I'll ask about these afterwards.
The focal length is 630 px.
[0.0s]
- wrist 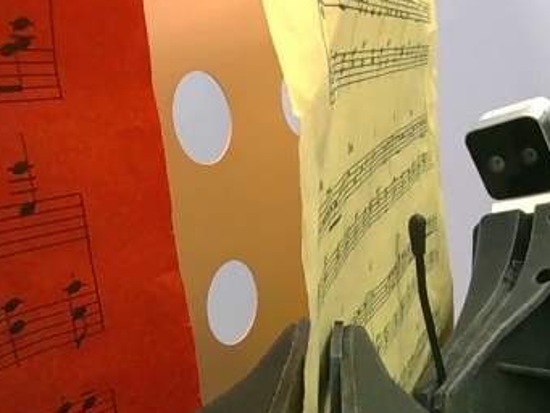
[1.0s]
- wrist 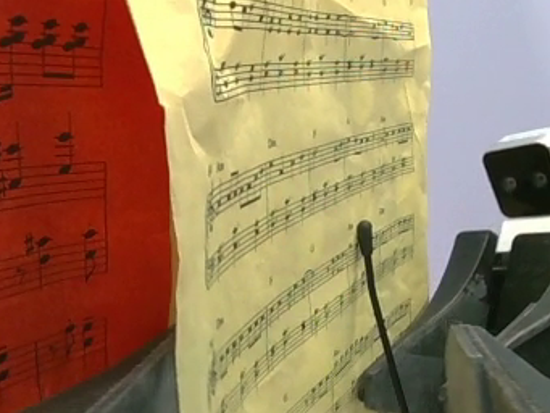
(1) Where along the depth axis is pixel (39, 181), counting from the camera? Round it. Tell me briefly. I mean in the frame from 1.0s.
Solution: Measured from the camera, pixel (39, 181) is 5 inches away.
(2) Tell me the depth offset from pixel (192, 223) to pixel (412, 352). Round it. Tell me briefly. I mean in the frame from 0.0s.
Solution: The depth gap between pixel (192, 223) and the farther pixel (412, 352) is 2 inches.
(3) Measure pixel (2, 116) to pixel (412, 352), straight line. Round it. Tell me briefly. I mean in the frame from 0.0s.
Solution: A string stretched from pixel (2, 116) to pixel (412, 352) would measure 6 inches.
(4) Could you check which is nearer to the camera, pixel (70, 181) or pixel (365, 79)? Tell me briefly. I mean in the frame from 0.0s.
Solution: Of the two, pixel (70, 181) and pixel (365, 79), the one nearest the camera is pixel (70, 181).
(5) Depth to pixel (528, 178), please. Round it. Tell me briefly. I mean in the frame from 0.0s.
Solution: Pixel (528, 178) sits 12 inches from the camera.
